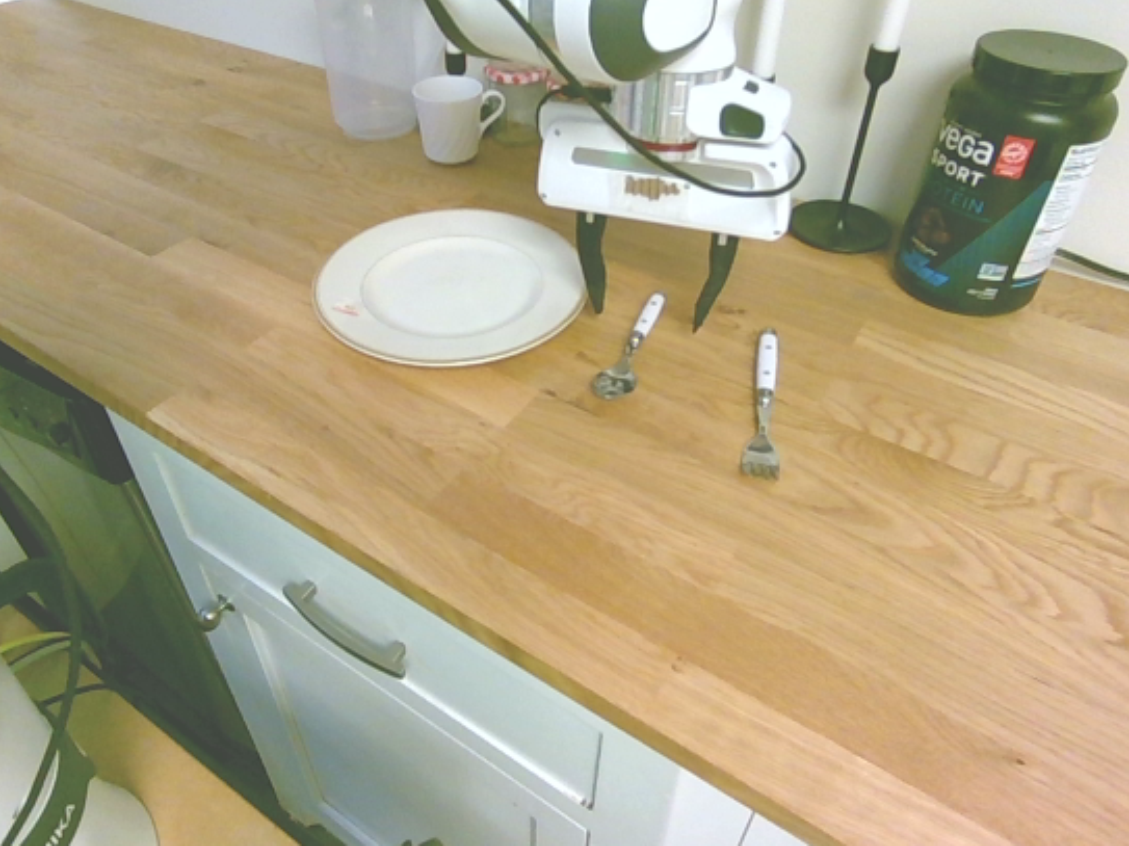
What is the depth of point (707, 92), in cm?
55.5
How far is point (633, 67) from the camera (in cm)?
48.1
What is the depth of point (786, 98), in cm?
58.1
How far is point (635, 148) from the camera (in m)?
0.616
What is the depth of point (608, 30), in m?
0.460
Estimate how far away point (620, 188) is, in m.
0.637
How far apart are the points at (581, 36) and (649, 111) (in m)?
0.115
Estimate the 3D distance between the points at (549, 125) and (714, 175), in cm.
13.1
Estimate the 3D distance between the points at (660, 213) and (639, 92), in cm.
10.3
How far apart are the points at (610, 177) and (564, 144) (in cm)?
4.4
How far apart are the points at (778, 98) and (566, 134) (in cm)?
15.6
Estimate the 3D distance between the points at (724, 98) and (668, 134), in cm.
4.4
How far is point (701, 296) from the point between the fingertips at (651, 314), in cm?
5.5
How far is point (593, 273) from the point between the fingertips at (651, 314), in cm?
6.3
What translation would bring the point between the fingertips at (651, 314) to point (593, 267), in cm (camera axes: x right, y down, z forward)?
-5.2, -4.0, -1.6
